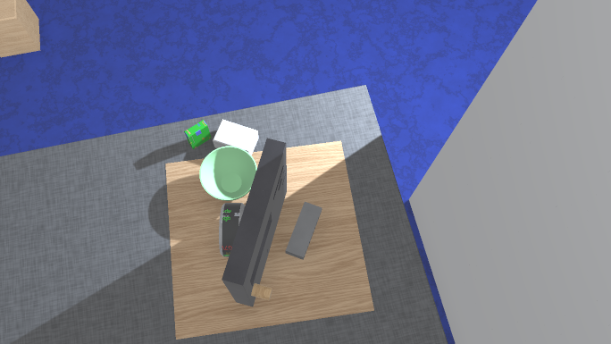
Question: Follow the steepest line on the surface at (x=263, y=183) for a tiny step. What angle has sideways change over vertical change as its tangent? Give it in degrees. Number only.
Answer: 90

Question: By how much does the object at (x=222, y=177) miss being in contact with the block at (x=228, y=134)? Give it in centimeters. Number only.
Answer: 0.9

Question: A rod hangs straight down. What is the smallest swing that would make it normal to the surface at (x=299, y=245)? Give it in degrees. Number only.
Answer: 0

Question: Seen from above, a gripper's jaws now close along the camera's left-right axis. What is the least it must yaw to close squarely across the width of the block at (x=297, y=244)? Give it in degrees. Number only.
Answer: 16

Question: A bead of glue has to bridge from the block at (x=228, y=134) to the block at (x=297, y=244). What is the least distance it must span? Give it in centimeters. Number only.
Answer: 12.5

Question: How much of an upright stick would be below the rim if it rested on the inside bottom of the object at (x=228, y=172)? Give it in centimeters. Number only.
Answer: 4.8

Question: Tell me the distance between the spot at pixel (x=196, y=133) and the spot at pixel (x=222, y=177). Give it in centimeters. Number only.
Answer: 8.8

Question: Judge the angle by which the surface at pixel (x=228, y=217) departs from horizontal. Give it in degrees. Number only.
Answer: 11

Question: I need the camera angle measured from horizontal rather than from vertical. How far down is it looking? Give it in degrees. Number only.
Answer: 69

